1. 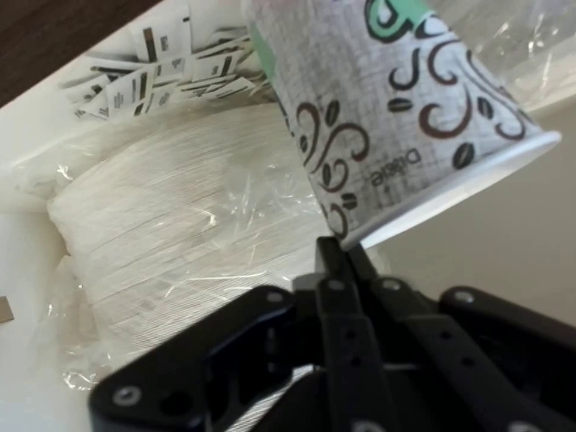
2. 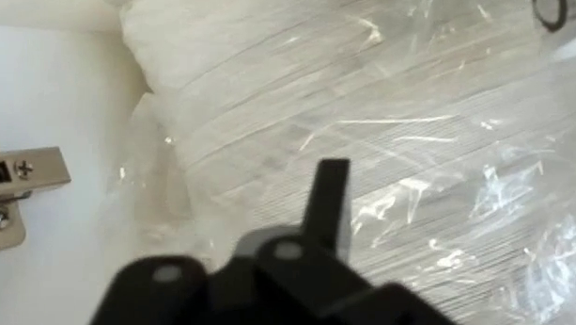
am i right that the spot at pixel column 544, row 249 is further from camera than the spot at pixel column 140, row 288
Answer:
Yes.
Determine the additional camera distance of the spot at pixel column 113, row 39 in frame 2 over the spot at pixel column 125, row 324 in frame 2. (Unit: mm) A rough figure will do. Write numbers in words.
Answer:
Two hundred sixty-seven millimetres.
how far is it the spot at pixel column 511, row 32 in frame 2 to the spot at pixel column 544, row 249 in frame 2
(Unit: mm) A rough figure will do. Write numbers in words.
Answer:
Eighty-four millimetres.
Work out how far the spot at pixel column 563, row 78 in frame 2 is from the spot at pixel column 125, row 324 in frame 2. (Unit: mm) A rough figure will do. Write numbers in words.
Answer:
Two hundred nine millimetres.
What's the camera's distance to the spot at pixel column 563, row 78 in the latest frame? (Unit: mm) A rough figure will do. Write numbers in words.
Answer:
Two hundred fifty-eight millimetres.
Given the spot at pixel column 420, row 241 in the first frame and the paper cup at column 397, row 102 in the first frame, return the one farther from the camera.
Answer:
The spot at pixel column 420, row 241 in the first frame.
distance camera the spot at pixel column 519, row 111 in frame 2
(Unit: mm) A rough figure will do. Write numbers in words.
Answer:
Two hundred fifty-two millimetres.
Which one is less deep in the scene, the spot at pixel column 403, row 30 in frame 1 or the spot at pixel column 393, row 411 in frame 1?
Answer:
The spot at pixel column 393, row 411 in frame 1.
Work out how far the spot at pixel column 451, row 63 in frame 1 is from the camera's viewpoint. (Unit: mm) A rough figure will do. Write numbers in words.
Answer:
One hundred thirty millimetres.
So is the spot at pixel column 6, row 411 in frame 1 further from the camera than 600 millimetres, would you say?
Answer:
No.
